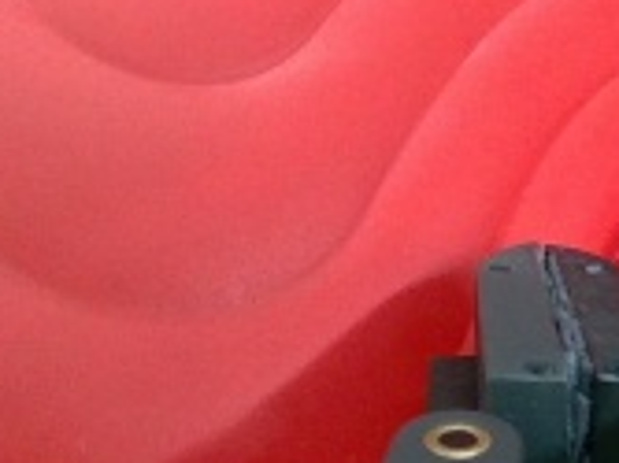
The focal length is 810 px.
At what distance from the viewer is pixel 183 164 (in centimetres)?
11.1

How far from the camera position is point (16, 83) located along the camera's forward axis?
107mm

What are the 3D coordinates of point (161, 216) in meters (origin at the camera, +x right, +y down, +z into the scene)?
(-0.018, -0.002, 0.110)

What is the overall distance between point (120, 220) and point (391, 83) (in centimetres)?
4.3

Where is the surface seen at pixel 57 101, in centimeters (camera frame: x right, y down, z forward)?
(-3.0, -1.6, 10.8)

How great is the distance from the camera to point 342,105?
11.8cm

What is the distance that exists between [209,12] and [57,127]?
0.081 feet

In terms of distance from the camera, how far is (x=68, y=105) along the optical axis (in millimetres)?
108

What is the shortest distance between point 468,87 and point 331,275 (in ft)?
0.12

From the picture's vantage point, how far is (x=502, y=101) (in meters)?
0.12

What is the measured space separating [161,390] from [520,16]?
7.9 centimetres

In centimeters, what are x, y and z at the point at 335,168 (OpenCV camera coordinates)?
(0.4, -0.9, 11.7)

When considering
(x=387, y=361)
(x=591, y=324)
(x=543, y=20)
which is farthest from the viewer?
(x=543, y=20)

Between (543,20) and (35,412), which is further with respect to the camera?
(543,20)

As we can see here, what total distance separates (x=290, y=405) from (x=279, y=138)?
0.04 meters

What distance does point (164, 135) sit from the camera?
0.11 metres

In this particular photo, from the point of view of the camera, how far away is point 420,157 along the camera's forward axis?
0.12m

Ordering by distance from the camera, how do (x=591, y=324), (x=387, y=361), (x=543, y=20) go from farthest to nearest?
(x=543, y=20) > (x=387, y=361) > (x=591, y=324)

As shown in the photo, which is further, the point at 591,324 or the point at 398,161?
the point at 398,161

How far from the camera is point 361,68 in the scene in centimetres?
12.0

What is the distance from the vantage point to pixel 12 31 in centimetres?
10.8

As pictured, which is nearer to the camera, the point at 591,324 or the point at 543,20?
the point at 591,324

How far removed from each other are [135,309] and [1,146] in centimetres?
2.5
